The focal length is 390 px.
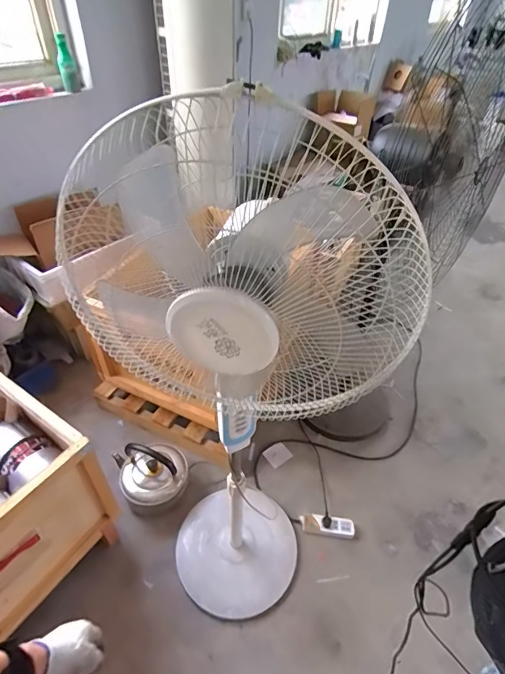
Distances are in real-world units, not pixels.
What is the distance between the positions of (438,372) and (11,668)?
1.955 metres

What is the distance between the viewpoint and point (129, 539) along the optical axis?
4.335ft

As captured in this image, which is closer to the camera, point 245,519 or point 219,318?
point 219,318

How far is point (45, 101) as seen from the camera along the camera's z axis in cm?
177.2

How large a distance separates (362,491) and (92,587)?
39.60 inches

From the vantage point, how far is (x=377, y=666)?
110.8 centimetres

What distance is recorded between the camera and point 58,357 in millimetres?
2099

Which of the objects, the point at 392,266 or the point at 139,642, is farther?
the point at 139,642

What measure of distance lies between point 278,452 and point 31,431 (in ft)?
3.048

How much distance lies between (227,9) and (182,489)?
2.485 m

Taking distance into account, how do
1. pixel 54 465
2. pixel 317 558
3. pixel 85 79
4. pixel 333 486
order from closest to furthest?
pixel 54 465 < pixel 317 558 < pixel 333 486 < pixel 85 79

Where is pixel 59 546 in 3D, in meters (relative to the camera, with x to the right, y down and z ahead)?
(-0.564, 0.611, 1.127)

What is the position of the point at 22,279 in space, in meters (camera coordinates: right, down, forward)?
(-1.061, -0.265, 1.779)

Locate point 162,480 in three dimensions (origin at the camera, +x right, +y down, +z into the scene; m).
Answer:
(-0.324, 0.519, 1.395)

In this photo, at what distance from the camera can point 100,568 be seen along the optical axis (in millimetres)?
1259

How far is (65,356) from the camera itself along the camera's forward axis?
2.120 m

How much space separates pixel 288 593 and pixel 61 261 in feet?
4.052

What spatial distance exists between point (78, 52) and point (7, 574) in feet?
7.804

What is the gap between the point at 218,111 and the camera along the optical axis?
37.0 cm

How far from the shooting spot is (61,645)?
453 mm

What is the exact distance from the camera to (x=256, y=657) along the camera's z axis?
1.119 meters

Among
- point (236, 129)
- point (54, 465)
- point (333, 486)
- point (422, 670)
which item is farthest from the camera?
point (333, 486)
